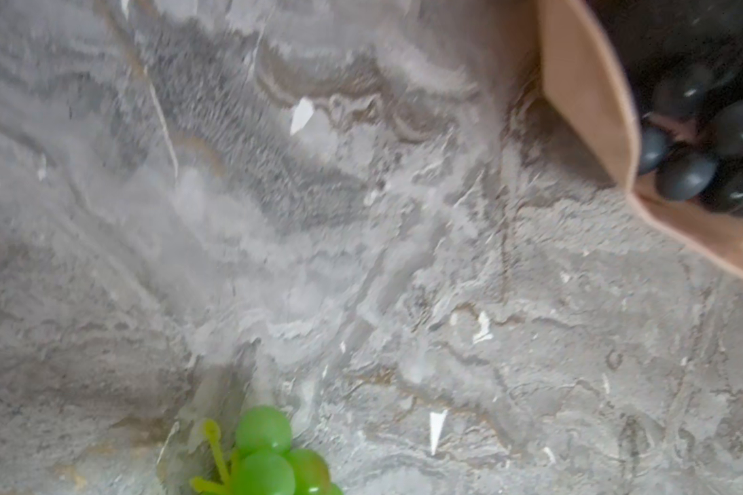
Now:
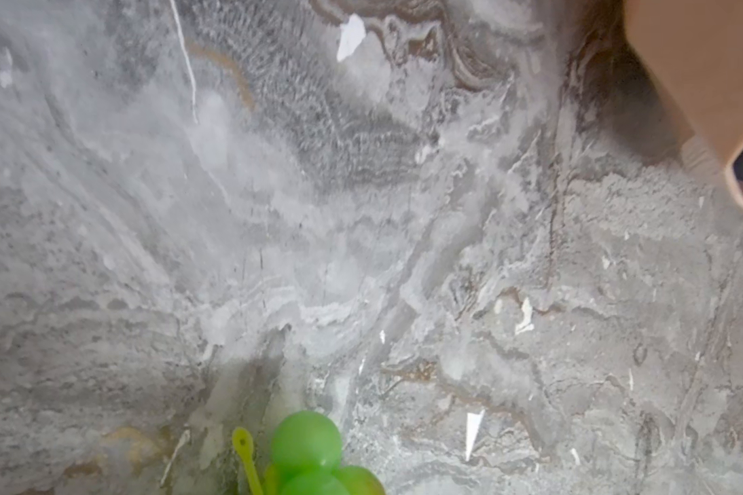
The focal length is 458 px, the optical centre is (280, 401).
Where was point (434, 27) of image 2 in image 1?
[374, 98]
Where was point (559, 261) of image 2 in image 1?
[514, 277]
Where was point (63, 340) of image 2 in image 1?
[81, 353]
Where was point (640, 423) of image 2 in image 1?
[621, 425]
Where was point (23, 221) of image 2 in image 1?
[53, 269]
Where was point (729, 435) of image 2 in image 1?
[735, 439]
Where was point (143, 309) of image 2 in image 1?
[140, 329]
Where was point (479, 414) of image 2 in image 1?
[442, 413]
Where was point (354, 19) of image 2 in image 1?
[304, 101]
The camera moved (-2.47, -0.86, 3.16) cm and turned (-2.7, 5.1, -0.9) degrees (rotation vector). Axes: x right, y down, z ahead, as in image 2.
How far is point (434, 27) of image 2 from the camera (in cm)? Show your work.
In image 1: (374, 98)
Lens distortion: small, but non-square pixels can throw off triangulation
Depth ≈ 13.9 cm
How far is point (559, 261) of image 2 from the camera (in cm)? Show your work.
In image 1: (514, 277)
Lens distortion: small, but non-square pixels can throw off triangulation
Depth ≈ 19.1 cm
